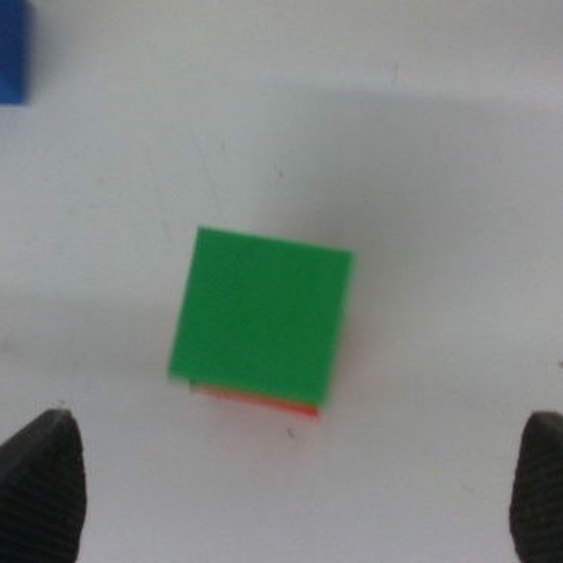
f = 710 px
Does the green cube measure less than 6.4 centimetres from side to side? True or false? True.
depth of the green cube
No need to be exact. It's roughly 22 centimetres from the lens.
